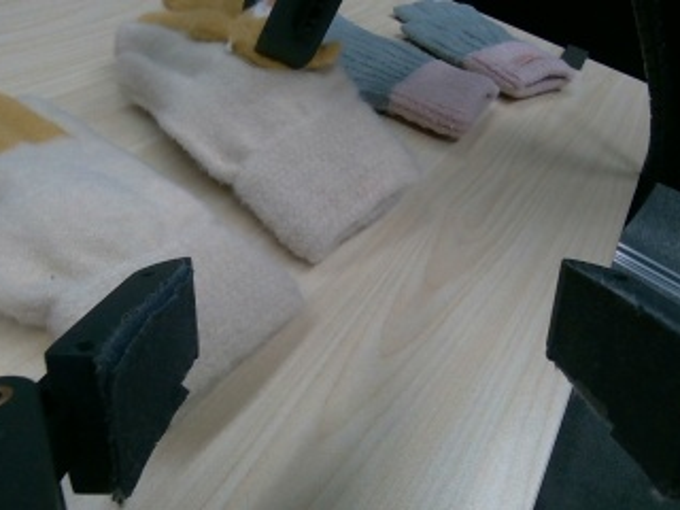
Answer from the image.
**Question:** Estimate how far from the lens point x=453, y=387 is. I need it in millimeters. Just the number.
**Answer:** 172

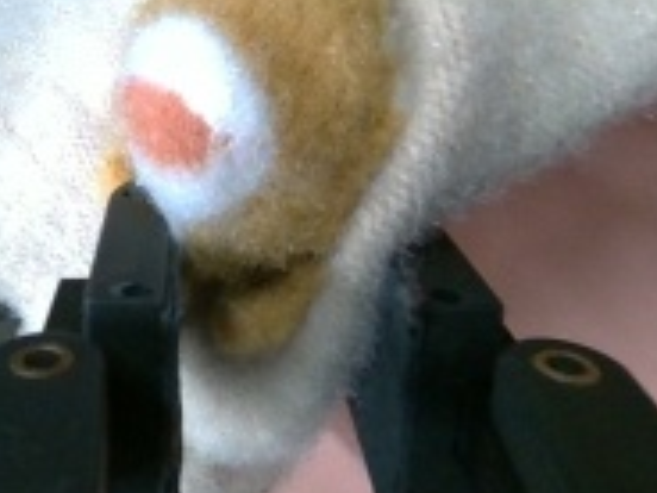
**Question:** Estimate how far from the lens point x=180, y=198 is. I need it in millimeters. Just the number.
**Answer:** 89

